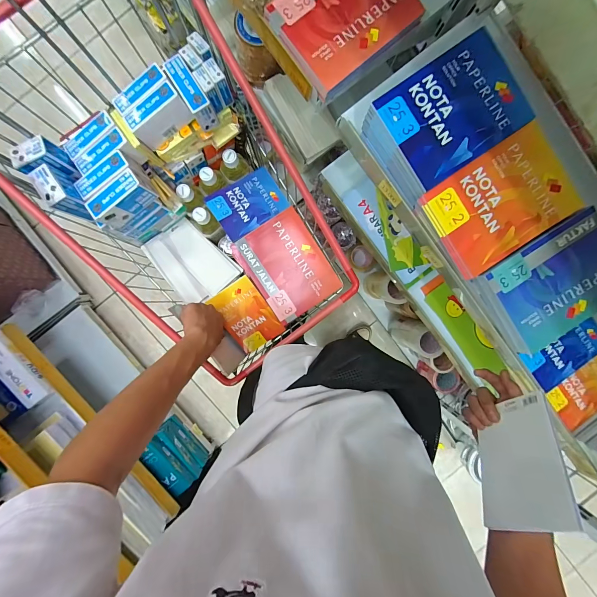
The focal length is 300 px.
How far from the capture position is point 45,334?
113.2 cm

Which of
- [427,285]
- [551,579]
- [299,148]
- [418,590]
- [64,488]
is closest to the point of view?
[418,590]

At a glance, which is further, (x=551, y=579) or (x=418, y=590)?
(x=551, y=579)

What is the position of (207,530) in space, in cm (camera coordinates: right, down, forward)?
(-6.7, 17.1, 21.8)

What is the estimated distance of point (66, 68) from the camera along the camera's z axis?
4.440 ft

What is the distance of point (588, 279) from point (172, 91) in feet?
2.486

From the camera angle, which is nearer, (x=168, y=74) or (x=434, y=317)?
(x=168, y=74)

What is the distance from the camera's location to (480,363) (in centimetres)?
86.1

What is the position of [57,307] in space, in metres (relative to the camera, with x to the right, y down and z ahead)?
(-0.952, 0.035, 1.172)

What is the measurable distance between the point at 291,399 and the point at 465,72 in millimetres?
552

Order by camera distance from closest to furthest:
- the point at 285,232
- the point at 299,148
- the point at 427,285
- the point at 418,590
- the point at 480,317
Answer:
the point at 418,590
the point at 480,317
the point at 285,232
the point at 299,148
the point at 427,285

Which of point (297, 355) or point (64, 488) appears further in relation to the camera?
point (297, 355)

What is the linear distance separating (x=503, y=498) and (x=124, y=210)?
70.5 centimetres

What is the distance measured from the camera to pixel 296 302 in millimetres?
647

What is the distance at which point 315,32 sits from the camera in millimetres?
474

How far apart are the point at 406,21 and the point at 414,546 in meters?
0.701

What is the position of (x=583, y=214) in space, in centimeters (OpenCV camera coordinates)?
(46.7, -13.7, 48.5)

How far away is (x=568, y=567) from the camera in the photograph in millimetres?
1554

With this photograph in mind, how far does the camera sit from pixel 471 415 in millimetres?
451

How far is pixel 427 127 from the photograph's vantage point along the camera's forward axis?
0.461 m

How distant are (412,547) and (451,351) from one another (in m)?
0.712

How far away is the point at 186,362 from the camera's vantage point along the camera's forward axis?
0.418 meters

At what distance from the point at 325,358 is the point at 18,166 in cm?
56.8
